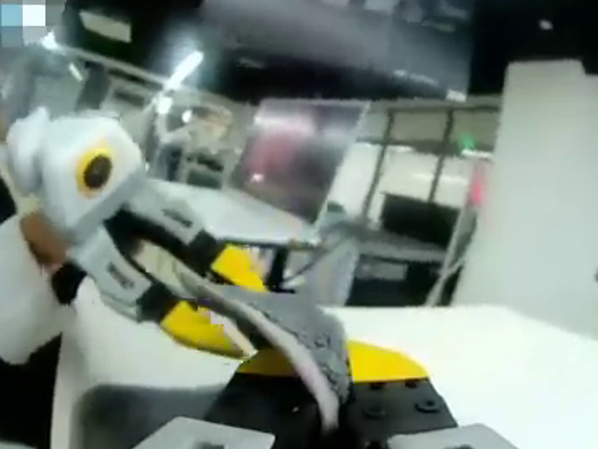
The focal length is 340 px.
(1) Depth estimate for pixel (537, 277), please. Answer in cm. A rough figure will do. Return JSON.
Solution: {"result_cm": 222}
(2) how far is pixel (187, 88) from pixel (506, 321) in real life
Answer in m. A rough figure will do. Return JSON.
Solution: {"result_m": 4.99}
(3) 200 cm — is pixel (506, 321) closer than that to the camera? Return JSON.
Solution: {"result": true}
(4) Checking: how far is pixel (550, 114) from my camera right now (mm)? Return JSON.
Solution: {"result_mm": 2211}
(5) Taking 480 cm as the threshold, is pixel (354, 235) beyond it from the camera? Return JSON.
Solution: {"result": false}
